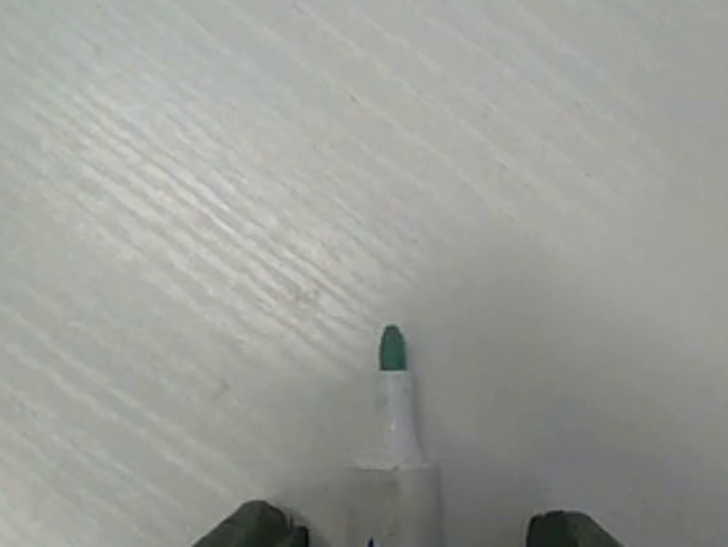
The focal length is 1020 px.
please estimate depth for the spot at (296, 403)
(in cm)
About 15 cm from the camera.

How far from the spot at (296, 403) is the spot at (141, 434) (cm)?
approx 2 cm

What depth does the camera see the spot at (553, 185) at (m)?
Around 0.15 m.

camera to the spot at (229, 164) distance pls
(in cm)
The spot at (229, 164) sits about 15 cm away.

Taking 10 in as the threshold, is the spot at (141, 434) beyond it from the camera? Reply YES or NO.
NO.

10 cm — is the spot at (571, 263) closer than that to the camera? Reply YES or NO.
NO.

